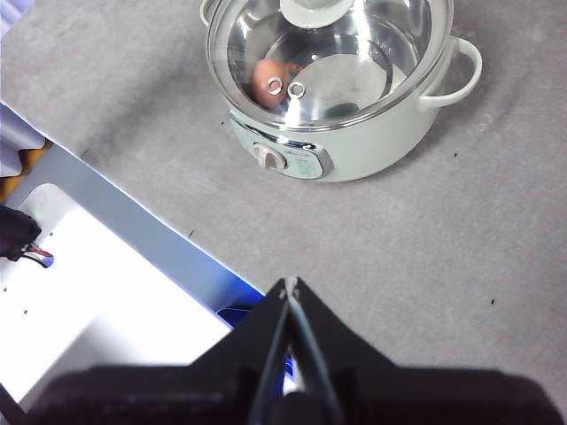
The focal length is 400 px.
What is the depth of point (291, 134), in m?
0.366
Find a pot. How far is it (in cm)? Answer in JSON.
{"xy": [354, 141], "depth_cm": 37.2}
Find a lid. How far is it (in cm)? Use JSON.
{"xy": [333, 54], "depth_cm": 50.0}
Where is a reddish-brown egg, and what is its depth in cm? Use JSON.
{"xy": [268, 75], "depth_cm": 47.0}
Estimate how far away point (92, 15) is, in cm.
68.0
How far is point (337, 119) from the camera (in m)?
0.353
